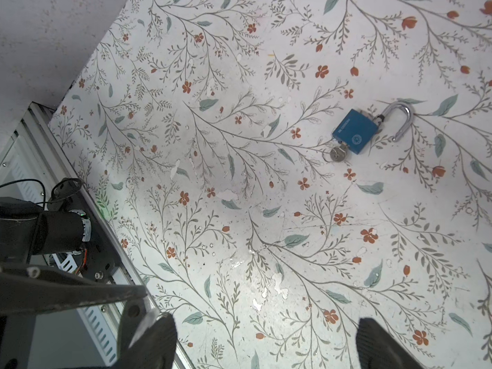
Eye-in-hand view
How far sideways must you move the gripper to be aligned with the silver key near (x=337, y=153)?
3.4 in right

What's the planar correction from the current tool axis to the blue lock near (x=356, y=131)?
4.1 in right, 1.4 in up

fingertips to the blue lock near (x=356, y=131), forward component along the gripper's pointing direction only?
8.0 in

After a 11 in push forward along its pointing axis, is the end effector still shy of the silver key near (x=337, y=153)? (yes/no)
no

